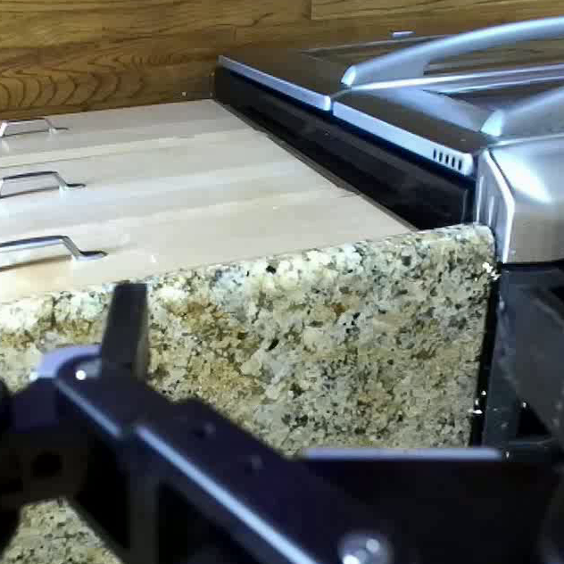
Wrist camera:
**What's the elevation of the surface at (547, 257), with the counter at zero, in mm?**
23 millimeters

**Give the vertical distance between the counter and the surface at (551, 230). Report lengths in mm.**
24 millimeters

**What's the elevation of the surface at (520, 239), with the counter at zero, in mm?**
16 millimeters

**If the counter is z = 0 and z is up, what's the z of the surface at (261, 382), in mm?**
0 millimeters

